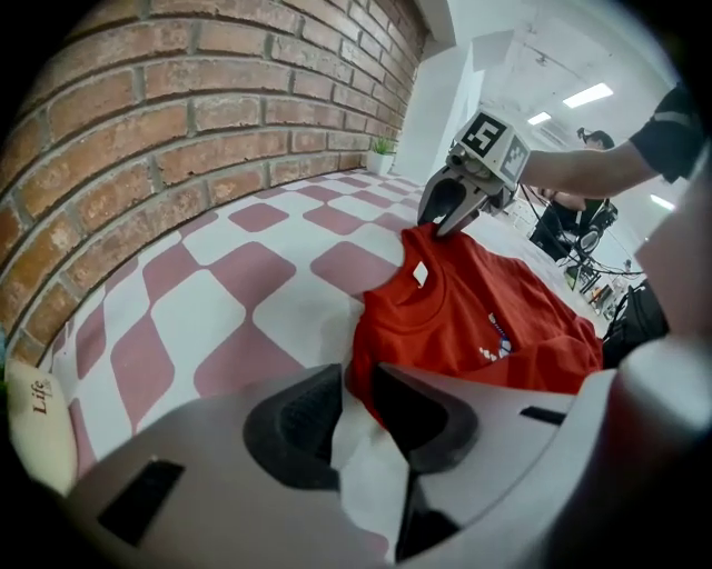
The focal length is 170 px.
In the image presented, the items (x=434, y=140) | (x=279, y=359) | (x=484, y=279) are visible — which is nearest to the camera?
(x=279, y=359)

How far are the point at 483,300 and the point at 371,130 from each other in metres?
0.61

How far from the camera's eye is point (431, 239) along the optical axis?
9.10 inches

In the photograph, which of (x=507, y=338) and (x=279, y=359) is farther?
(x=507, y=338)

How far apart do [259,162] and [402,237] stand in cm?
28.4

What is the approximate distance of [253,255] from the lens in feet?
0.55

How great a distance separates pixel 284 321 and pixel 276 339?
1.6 cm

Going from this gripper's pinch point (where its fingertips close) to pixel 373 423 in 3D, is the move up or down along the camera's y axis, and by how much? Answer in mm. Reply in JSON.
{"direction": "down", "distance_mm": 37}

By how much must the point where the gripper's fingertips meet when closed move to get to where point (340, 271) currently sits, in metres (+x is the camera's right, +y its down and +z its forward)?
(-0.024, -0.066, 0.063)

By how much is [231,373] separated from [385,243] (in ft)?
0.70

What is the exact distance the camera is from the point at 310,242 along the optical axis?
19.6 cm

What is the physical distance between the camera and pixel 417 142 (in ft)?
2.07

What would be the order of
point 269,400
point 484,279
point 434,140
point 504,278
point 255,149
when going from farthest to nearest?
point 434,140
point 255,149
point 504,278
point 484,279
point 269,400

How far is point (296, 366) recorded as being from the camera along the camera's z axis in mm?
106

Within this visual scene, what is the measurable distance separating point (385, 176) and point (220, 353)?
2.011ft

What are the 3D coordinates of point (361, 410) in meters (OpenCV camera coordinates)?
(0.003, 0.085, 0.097)

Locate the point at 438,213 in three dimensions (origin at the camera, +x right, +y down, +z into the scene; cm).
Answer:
(14.4, -12.2, 26.4)

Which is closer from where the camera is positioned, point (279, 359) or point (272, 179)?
point (279, 359)

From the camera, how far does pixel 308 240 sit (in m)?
0.20

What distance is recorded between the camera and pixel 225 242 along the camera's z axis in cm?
17.1

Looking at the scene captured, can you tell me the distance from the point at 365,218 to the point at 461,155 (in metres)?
0.17

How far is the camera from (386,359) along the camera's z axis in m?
0.12

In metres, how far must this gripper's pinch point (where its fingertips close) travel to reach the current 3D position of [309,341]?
0.04

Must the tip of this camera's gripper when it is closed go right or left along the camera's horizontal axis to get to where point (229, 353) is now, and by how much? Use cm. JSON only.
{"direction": "left", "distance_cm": 9.9}

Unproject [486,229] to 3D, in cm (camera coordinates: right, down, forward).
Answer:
(35.3, -14.7, 37.7)

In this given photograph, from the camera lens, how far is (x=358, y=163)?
1.654 ft

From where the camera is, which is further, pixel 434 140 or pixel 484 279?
pixel 434 140
